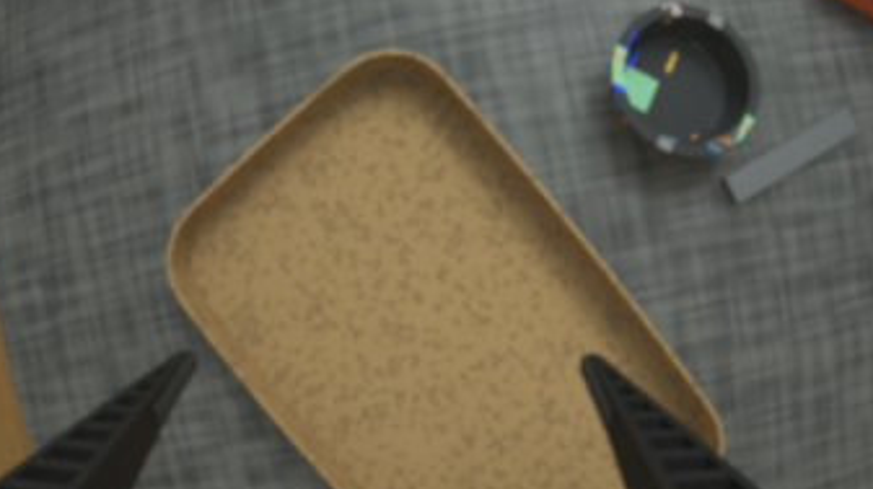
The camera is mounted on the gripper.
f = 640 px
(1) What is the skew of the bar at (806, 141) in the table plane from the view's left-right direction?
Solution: 30°
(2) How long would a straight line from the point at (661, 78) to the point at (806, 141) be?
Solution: 61 mm
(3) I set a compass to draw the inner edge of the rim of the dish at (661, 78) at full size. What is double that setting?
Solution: 46 mm
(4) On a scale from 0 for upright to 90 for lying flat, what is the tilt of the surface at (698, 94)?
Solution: 90°
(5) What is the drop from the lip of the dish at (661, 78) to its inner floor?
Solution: 15 mm
